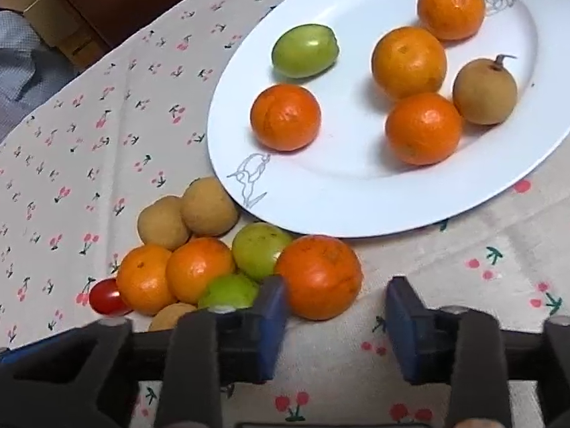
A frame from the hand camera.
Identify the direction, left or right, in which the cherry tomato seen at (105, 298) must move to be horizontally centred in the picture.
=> right
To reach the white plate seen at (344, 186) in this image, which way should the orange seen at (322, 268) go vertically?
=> up
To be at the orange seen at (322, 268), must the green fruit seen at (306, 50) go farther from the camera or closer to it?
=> closer
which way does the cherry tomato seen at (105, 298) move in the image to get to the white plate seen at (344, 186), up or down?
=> up
